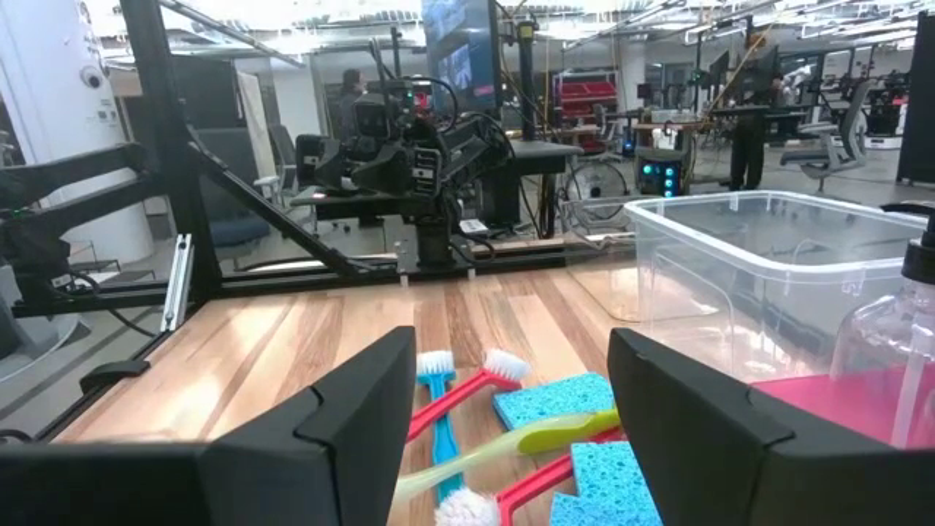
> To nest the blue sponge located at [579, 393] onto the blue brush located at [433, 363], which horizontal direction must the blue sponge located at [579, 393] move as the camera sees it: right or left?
left
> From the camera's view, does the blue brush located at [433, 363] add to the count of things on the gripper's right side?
no
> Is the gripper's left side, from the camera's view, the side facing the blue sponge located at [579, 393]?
no
